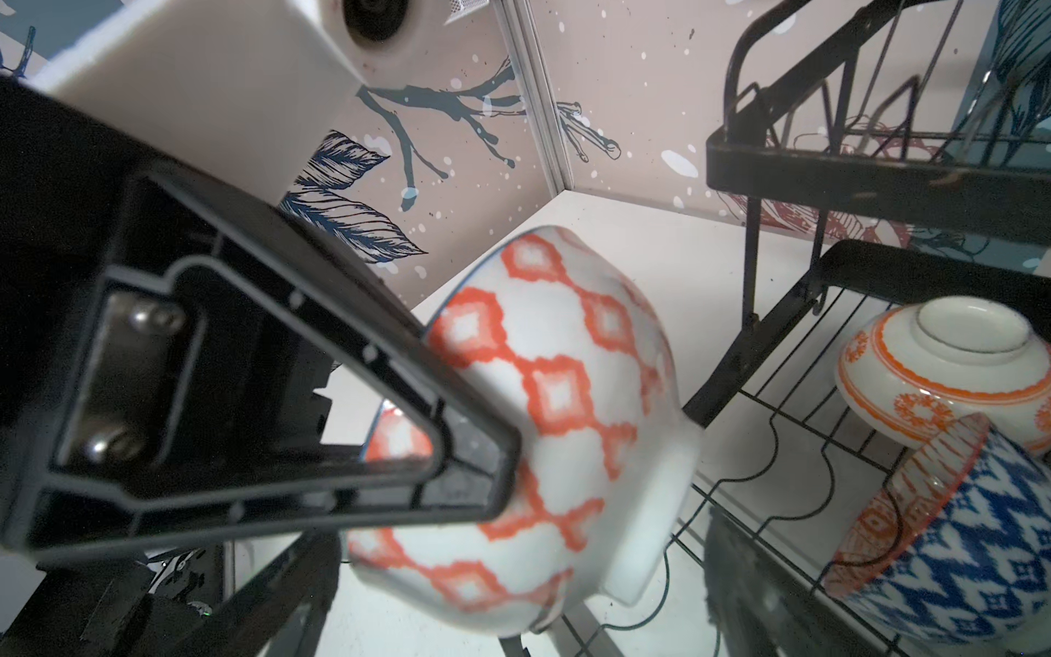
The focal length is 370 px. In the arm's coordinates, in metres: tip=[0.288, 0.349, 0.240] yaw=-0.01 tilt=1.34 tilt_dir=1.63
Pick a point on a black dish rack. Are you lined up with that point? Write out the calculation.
Black dish rack: pixel (961, 190)
Going straight down, the gripper lands at: (519, 533)
Error right in the picture ≈ 0.133 m
Error up in the picture ≈ 0.056 m
Picture right, in the arm's axes = (cos(yaw), sin(yaw)) = (cos(-0.01), sin(-0.01)) = (1.000, -0.010)
Picture up, in the arm's axes = (-sin(yaw), cos(yaw)) = (0.010, 1.000)
Move = error right × picture right + error up × picture up = 0.133 × (1.000, -0.010) + 0.056 × (0.010, 1.000) = (0.134, 0.055) m
Target = tip + move = (0.288, 0.349) + (0.134, 0.055) = (0.422, 0.404) m
Length of the move = √(0.134² + 0.055²) = 0.145 m
Lined up (within 0.02 m)? 0.145 ≥ 0.02, so no
